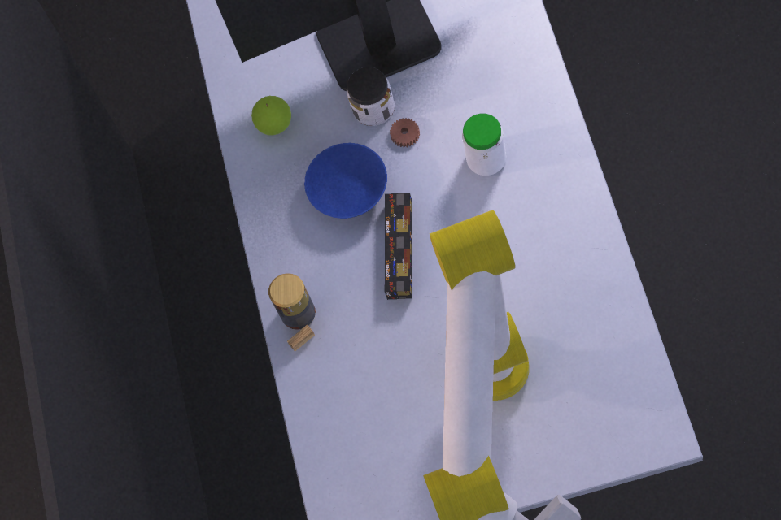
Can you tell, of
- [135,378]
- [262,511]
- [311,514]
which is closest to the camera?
[311,514]

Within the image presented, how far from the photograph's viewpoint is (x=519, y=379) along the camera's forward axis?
2710 millimetres

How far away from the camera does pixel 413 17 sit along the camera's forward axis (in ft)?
10.044

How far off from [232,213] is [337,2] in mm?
1180

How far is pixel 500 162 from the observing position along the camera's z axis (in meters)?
2.883

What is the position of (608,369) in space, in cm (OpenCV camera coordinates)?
(39.1, 19.6, 273.2)

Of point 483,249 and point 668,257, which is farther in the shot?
point 668,257

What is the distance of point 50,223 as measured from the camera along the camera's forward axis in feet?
9.540

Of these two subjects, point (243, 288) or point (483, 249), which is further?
point (243, 288)

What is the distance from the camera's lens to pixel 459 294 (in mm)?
2220

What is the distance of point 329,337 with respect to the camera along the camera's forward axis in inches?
111.27

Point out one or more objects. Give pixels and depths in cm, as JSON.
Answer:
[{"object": "gear", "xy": [403, 127], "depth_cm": 296.1}, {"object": "block", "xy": [301, 338], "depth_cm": 280.7}]

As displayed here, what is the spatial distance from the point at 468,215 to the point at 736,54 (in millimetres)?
1375

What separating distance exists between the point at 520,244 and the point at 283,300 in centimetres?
46.0

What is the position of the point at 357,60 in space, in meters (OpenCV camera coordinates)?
(-0.066, -0.397, 3.039)

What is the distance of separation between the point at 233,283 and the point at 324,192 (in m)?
1.003

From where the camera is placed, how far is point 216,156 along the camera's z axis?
4032 mm

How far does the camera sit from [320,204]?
9.542ft
